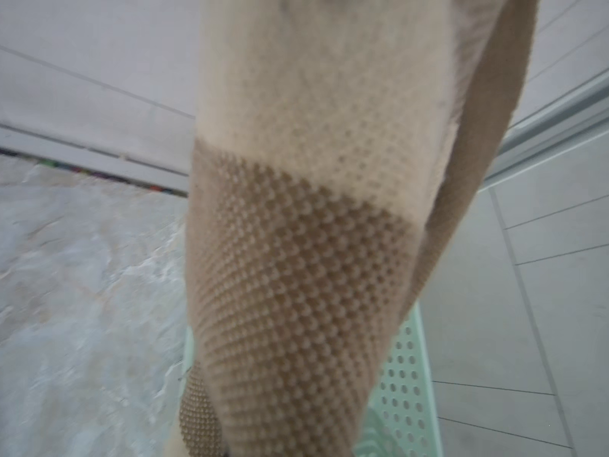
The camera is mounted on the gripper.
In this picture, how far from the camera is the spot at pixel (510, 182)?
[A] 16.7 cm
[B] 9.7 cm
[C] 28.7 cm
[C] 28.7 cm
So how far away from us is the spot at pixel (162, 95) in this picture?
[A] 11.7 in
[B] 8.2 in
[B] 8.2 in
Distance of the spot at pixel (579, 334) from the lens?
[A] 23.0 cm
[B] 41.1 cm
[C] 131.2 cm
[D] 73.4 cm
[A] 23.0 cm
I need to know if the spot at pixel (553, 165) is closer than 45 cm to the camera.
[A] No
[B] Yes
[B] Yes
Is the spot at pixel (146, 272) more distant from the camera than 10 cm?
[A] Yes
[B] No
[A] Yes
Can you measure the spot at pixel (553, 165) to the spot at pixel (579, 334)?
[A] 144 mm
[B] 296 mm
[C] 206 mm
[A] 144 mm
